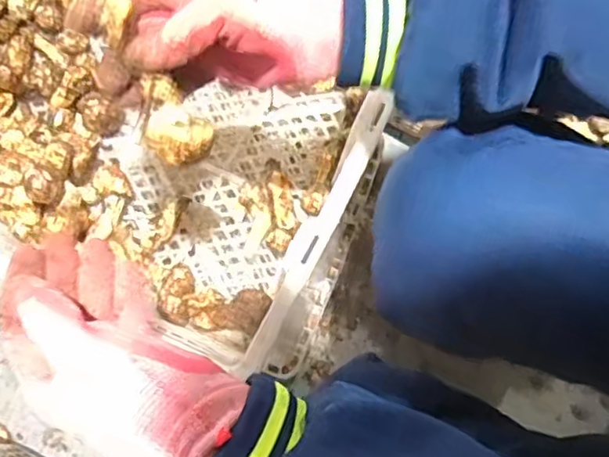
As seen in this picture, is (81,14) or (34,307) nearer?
(34,307)

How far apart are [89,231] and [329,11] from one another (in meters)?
0.36

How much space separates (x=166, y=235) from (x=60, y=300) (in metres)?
0.32

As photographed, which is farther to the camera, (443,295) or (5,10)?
(5,10)

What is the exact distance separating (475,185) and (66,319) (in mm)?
229

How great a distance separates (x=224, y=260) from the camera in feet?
2.02

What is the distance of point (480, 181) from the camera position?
13.83 inches

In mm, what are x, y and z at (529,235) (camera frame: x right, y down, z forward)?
(126, 4, 343)

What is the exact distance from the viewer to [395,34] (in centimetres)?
34.6

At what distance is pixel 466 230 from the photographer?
0.35 meters

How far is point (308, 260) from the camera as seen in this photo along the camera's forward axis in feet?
1.50

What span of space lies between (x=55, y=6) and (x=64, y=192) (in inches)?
8.84

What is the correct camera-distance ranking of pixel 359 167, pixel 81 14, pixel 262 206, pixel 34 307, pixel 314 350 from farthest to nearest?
1. pixel 314 350
2. pixel 262 206
3. pixel 359 167
4. pixel 81 14
5. pixel 34 307

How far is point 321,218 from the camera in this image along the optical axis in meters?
0.47

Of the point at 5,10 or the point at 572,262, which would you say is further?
the point at 5,10

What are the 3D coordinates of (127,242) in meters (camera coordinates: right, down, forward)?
(-0.166, 0.013, 0.575)

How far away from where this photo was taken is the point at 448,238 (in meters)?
0.35

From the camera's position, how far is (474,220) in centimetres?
34.8

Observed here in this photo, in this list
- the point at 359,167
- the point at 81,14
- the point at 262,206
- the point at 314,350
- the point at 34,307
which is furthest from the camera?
the point at 314,350

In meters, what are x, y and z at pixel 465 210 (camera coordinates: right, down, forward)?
(0.092, -0.010, 0.349)

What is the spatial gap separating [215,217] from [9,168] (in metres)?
0.20

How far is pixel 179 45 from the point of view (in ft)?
1.11

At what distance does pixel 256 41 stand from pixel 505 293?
201mm
